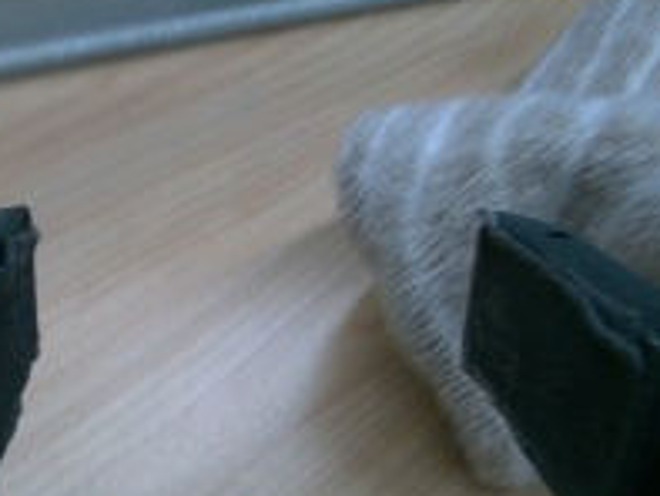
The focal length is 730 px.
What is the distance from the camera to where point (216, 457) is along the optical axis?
15.6cm

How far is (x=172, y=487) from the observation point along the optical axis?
0.150m

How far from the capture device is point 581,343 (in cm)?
8.2

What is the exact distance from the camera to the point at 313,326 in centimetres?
18.5

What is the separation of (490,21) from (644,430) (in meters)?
0.257

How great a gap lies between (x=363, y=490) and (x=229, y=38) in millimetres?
186

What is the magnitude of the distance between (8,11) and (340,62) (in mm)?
140

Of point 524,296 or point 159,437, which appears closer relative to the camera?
point 524,296

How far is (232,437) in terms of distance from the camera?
16.0 cm

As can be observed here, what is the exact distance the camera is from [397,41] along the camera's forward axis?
0.944ft

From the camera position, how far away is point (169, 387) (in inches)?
6.57

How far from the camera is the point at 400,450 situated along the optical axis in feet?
0.540

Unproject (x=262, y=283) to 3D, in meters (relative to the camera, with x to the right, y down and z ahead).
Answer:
(-0.018, 0.009, 0.193)

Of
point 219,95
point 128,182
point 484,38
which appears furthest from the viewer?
point 484,38

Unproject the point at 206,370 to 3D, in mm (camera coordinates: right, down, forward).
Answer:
(-30, 29, 171)

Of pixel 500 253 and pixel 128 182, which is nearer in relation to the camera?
pixel 500 253

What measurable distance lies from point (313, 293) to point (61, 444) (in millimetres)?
74

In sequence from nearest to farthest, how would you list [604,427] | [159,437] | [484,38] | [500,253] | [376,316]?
[604,427] < [500,253] < [159,437] < [376,316] < [484,38]

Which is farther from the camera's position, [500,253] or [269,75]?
[269,75]

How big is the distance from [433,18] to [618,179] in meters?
0.173

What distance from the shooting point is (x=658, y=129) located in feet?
0.501

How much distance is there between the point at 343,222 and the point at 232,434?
2.95 inches

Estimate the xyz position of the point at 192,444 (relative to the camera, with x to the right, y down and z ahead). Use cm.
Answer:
(-3.0, 4.3, 15.8)
